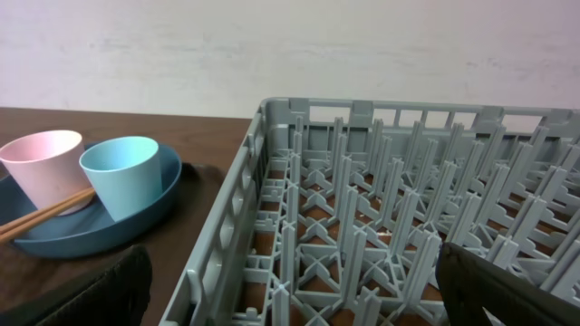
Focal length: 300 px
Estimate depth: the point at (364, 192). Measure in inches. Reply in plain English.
Around 15.5 in.
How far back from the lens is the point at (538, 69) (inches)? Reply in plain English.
It's 20.2 in away.
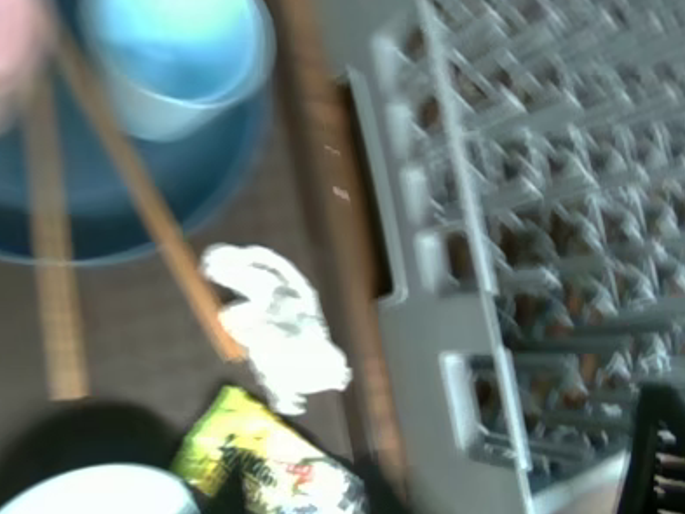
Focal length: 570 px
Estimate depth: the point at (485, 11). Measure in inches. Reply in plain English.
Around 17.0 in.
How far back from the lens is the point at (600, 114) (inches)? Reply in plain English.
It's 19.4 in away.
